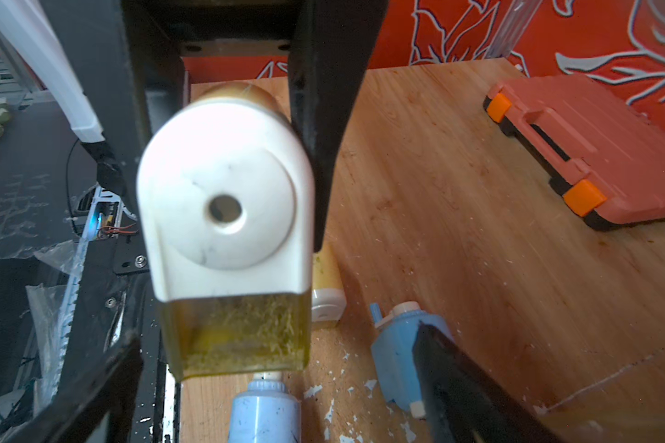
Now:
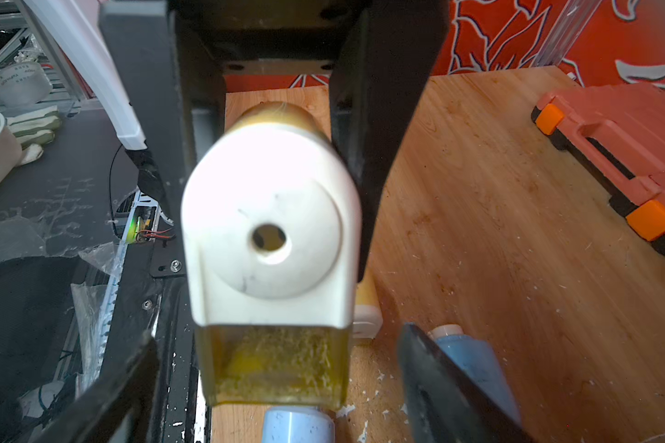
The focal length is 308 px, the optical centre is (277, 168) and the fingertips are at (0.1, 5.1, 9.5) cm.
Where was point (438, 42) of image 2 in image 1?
[379, 17]
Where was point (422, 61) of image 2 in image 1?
[365, 36]
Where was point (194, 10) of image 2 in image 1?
out of view
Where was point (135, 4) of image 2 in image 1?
out of view
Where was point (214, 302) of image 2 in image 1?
[175, 276]
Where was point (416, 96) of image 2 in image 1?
[361, 69]
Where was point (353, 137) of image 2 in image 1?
[306, 111]
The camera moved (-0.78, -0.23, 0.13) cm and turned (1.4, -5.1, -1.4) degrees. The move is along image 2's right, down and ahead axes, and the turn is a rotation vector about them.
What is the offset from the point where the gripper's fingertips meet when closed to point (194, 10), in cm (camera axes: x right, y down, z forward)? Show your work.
Same point in image 1: out of view, so can't triangulate
Estimated depth ≈ 8.0 cm
Right of the camera ≈ -2.1 cm
Down from the camera ≈ -3.8 cm
Offset = (right, down, depth) - fingertips = (-2.1, -3.8, 8.0) - (0.1, 5.1, 9.5) = (-2.2, -8.9, -1.5) cm
Is that point where the fingertips would close? no
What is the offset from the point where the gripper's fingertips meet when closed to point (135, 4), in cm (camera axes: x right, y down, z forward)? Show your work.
Same point in image 1: out of view, so can't triangulate
Estimated depth ≈ 7.7 cm
Right of the camera ≈ -3.5 cm
Down from the camera ≈ -3.8 cm
Offset = (right, down, depth) - fingertips = (-3.5, -3.8, 7.7) - (0.1, 5.1, 9.5) = (-3.6, -8.9, -1.8) cm
Is that point where the fingertips would close? no
